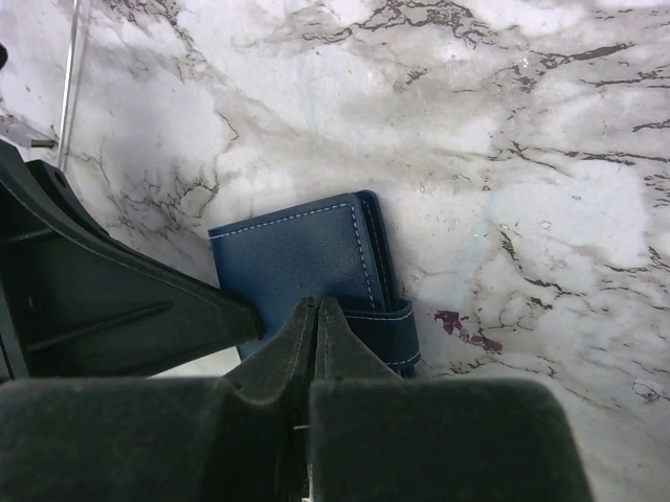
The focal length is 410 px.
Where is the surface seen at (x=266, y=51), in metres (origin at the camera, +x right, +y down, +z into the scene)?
(-0.029, -0.082, 0.164)

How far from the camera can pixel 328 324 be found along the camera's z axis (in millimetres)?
114

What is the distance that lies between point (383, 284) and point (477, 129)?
6.1 centimetres

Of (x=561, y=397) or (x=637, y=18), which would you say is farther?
(x=561, y=397)

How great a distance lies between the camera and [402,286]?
15.7cm

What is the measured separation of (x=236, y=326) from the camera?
0.552 feet

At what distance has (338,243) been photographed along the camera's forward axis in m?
0.148

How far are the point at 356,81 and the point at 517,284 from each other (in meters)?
0.091

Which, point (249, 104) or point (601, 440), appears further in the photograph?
point (249, 104)

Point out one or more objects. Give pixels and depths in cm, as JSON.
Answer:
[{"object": "strap", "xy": [389, 333], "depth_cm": 14.4}]

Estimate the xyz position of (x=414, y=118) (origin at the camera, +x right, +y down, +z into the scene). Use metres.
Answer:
(0.026, -0.046, 0.140)

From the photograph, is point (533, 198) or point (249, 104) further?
point (249, 104)

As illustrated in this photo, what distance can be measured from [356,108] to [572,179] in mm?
76

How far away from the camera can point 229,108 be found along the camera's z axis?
0.181 metres

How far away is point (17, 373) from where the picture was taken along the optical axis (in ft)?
0.449

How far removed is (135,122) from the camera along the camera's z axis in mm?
216

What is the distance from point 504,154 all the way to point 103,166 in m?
0.222

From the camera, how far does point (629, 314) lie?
4.73 inches
